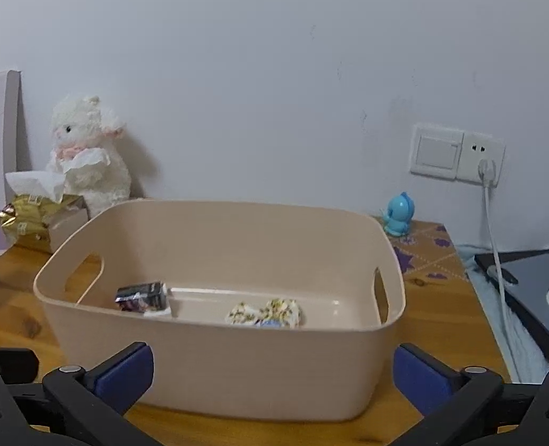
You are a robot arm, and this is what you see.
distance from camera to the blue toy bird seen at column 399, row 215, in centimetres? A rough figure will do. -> Around 63 cm
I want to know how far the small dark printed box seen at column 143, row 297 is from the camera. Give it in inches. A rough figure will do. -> Around 16 in
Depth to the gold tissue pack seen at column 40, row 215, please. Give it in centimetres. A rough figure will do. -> Around 57 cm
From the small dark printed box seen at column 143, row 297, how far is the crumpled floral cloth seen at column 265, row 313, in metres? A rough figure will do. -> Around 0.13 m
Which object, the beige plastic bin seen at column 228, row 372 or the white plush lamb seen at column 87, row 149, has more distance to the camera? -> The white plush lamb
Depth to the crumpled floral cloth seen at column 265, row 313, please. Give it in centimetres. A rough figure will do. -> Around 41 cm
